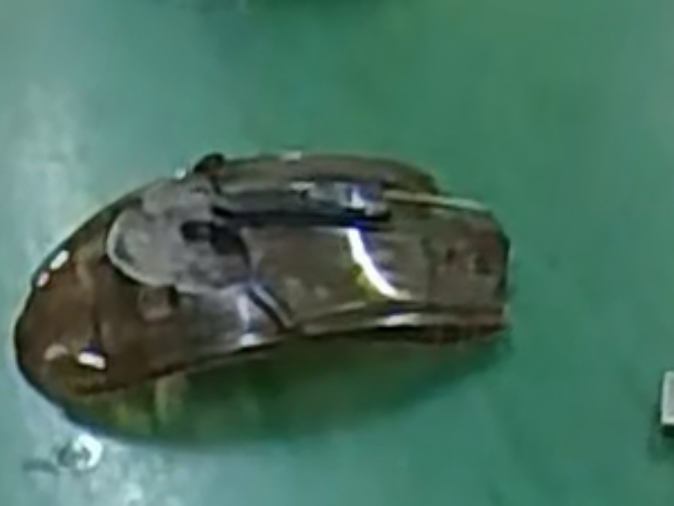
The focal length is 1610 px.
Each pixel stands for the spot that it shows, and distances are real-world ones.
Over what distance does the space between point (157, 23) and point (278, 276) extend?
0.13m

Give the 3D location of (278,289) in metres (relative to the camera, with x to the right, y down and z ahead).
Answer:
(-0.012, 0.008, 0.341)

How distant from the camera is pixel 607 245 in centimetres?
39.0

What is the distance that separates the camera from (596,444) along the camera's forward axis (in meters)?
0.34

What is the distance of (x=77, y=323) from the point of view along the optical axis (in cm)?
35.4

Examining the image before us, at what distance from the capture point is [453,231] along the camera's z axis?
14.61 inches

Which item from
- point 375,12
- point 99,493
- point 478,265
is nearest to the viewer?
point 99,493

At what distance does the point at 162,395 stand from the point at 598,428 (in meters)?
0.10

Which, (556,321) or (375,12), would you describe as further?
(375,12)

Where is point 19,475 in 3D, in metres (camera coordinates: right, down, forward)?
(-0.065, 0.046, 0.335)

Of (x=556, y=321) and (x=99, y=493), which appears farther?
(x=556, y=321)

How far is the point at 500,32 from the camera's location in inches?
17.98

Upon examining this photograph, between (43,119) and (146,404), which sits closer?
(146,404)

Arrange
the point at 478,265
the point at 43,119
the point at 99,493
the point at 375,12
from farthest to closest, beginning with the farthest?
the point at 375,12
the point at 43,119
the point at 478,265
the point at 99,493

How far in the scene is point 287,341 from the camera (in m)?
0.34

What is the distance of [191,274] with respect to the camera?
34.3 centimetres

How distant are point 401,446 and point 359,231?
48 mm

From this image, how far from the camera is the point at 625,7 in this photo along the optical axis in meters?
0.46

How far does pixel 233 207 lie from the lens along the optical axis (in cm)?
35.4

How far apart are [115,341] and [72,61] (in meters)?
0.11

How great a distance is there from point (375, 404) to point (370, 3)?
151 mm

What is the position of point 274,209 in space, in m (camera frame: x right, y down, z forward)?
(-0.014, -0.010, 0.357)

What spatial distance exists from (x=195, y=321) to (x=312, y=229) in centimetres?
3.3
